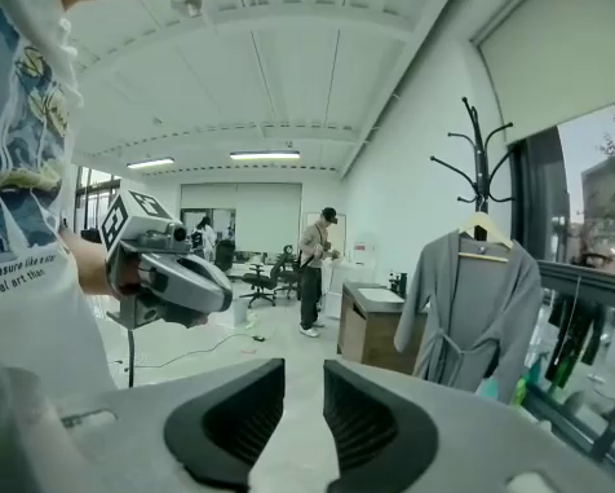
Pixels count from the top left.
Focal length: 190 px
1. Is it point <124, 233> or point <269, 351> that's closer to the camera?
point <124, 233>
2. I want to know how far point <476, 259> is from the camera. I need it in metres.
0.56m
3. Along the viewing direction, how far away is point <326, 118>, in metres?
2.63m
